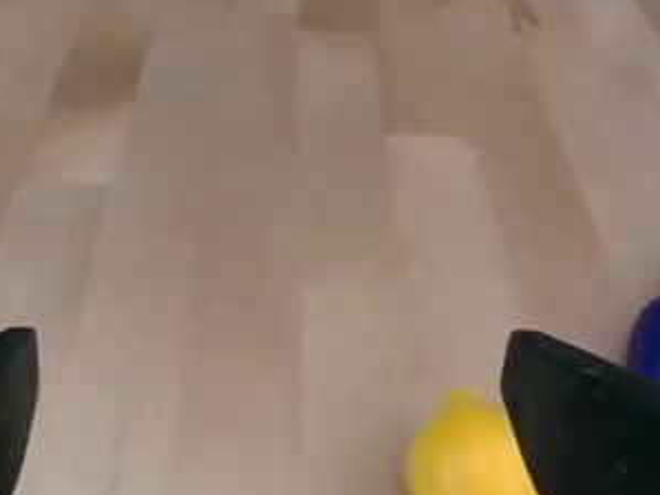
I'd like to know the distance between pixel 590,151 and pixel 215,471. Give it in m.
I'd say 0.271 m.
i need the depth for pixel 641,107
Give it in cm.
That's 44.3 cm.
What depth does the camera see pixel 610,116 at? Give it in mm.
That's 434 mm.
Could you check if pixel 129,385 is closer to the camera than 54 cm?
yes
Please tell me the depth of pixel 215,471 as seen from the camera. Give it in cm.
It's about 25.1 cm away.
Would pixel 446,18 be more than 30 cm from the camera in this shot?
yes
